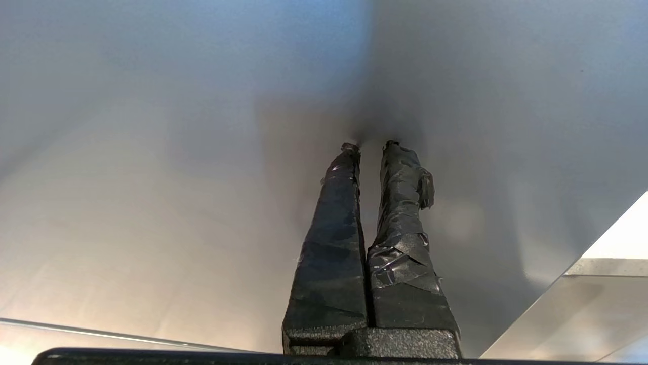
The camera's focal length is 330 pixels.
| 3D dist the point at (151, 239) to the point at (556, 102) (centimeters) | 20.7 |
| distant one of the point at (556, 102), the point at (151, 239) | point at (151, 239) |
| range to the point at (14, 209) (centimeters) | 18.6 |
